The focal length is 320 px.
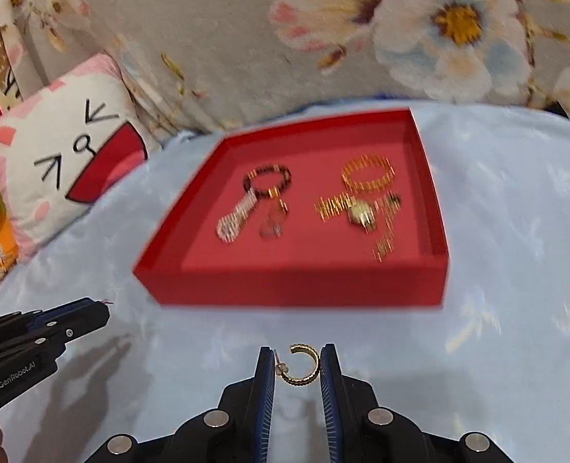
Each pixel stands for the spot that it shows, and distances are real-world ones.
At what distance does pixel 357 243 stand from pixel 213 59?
428mm

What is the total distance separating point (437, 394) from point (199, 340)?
0.574 ft

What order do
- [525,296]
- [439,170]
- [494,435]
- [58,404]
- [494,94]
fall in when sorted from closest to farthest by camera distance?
[494,435], [525,296], [58,404], [439,170], [494,94]

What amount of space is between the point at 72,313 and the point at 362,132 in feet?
1.144

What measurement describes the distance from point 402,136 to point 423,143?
1.08 inches

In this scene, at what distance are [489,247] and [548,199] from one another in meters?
0.106

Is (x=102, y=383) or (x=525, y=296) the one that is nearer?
(x=525, y=296)

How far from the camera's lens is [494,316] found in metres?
0.176

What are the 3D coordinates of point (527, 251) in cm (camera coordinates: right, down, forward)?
(19.7, 0.8, 20.5)

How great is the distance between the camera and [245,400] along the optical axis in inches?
3.30

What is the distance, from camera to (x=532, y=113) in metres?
0.330

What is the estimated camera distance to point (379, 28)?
367 millimetres

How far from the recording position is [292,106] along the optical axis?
531 mm

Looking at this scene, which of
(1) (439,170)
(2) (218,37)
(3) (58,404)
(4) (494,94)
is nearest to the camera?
(3) (58,404)

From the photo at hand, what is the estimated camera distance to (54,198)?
0.484 meters

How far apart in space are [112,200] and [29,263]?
0.219 metres

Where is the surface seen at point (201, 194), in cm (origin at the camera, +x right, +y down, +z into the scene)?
(-9.6, -4.4, 35.7)

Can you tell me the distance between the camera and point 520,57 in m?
0.300

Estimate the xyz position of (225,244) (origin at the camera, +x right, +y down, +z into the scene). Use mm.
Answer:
(-59, 13, 316)

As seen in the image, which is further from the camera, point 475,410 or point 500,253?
point 500,253

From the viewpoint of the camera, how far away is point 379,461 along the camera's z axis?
2.31 inches

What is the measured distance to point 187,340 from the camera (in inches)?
9.21

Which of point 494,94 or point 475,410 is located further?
point 494,94
